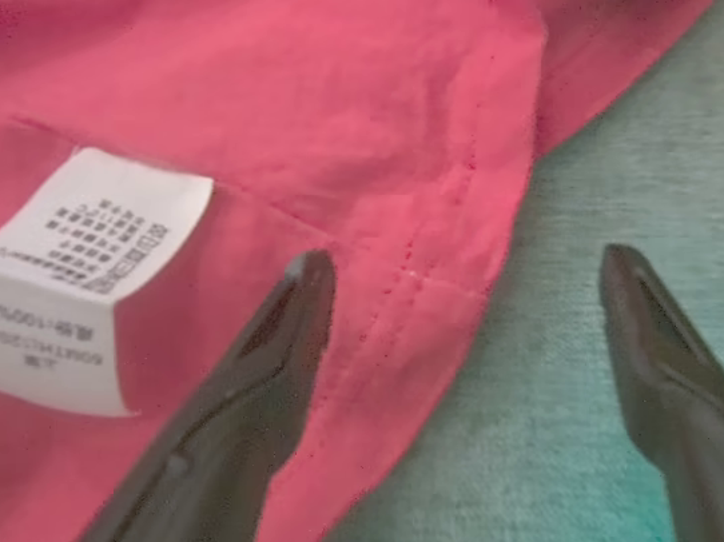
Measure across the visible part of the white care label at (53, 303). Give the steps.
Actual span ≈ 4.4 cm
Edges: (18, 398), (111, 154)
Apparent span = √((111 − 18)² + (398 − 154)²) = 261 px
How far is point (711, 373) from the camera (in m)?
0.081
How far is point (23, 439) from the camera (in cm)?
11.7
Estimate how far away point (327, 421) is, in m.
0.113
